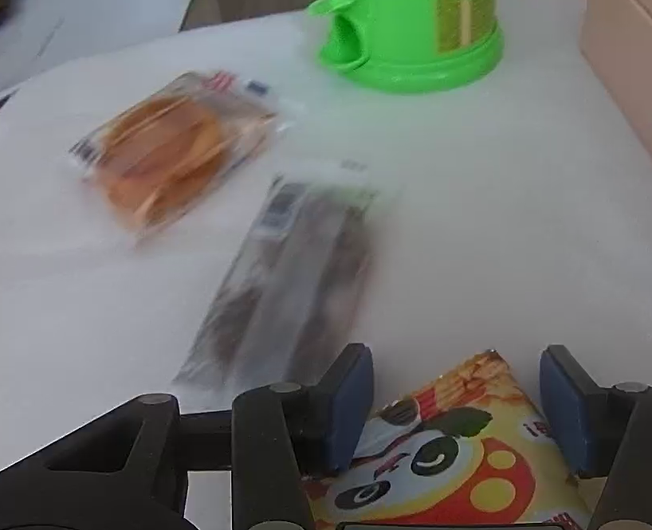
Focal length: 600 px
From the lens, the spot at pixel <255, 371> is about 171 mm away.
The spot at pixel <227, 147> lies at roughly 221 mm from the camera.
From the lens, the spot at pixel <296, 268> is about 187 mm away.
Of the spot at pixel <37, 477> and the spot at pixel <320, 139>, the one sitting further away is the spot at pixel <320, 139>.
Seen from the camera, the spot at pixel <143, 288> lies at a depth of 203 mm.
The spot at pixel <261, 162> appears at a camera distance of 233 mm.
